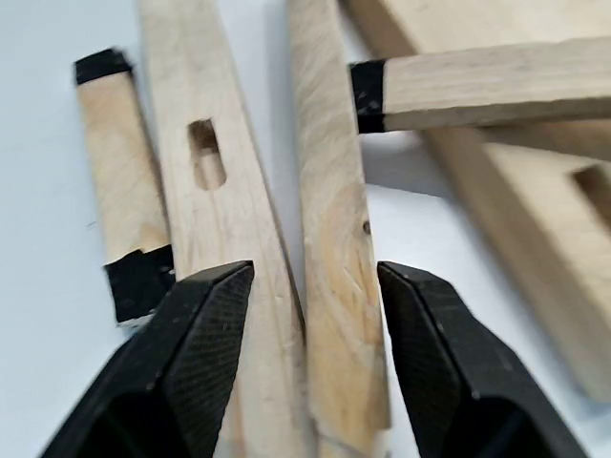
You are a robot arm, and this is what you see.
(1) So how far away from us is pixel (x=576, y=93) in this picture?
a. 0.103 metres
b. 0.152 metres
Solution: a. 0.103 metres
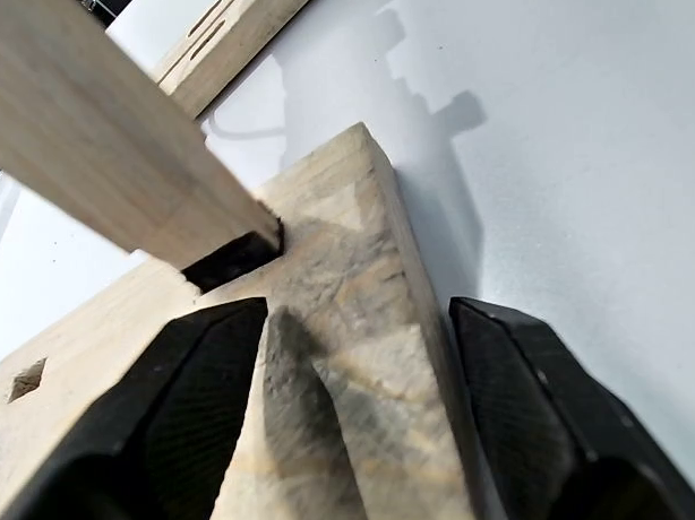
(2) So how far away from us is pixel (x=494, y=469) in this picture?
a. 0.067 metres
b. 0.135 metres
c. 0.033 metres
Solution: a. 0.067 metres
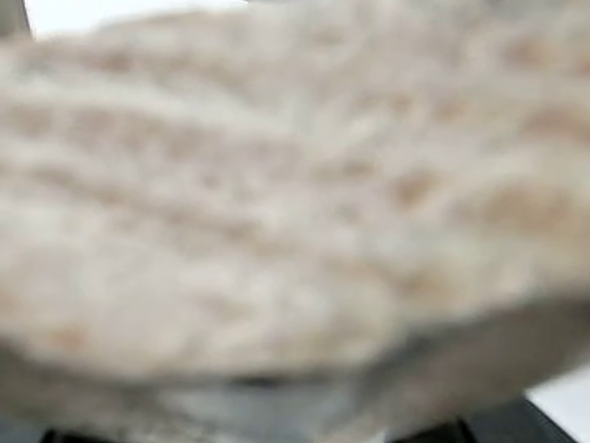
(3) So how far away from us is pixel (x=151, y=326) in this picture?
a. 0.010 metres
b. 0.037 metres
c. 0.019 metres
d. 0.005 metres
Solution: b. 0.037 metres
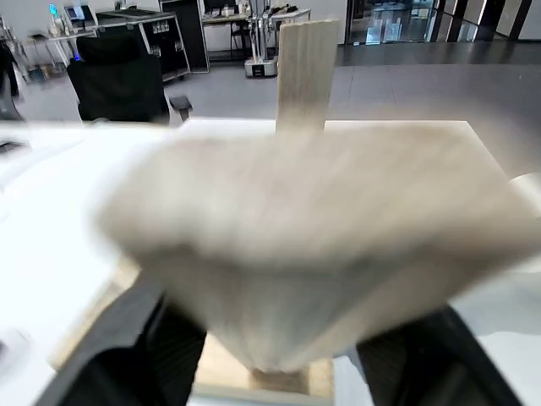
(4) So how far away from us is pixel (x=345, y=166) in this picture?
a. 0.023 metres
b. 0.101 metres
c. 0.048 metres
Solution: c. 0.048 metres
